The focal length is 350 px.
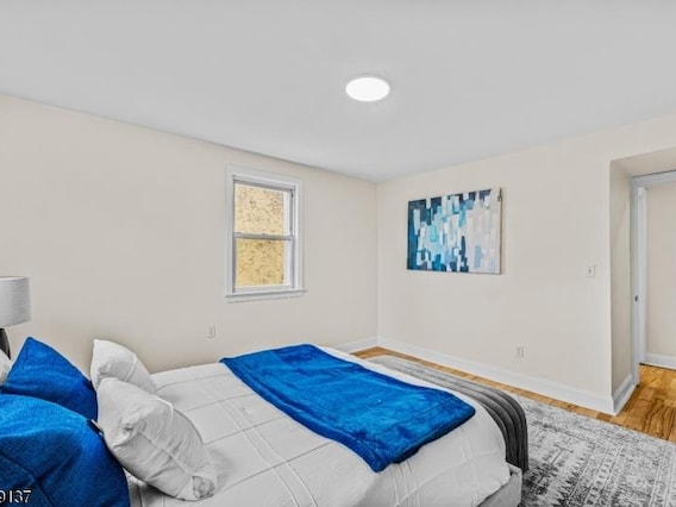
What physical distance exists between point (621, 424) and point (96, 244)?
14.6 feet

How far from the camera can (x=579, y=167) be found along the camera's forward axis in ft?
10.2

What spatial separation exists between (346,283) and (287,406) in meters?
3.05

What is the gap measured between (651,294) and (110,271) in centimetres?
580

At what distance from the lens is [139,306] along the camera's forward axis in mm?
3128

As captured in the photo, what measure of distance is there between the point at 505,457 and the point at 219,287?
287cm

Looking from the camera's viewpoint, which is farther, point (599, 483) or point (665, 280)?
point (665, 280)

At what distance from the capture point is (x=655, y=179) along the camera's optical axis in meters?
3.26

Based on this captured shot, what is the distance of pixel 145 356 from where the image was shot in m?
3.16

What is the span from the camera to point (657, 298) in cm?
404

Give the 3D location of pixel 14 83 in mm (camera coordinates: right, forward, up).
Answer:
(-2152, 2387, 1132)

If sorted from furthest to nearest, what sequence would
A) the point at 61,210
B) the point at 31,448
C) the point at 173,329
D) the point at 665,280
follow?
the point at 665,280 → the point at 173,329 → the point at 61,210 → the point at 31,448

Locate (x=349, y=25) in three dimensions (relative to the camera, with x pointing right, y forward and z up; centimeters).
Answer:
(6, 172, 113)

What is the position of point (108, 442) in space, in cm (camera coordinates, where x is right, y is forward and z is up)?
(-73, 114, -60)

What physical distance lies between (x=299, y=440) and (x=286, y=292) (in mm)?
2690

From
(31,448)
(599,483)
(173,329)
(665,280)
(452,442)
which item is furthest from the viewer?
(665,280)

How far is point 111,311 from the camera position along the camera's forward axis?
9.77 ft

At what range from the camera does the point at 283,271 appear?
168 inches

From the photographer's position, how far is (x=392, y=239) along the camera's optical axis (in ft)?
16.2

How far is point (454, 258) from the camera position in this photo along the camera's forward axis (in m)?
4.13

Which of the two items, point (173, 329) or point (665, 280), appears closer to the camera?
point (173, 329)

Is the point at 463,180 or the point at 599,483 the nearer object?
the point at 599,483

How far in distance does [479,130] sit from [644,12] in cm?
147
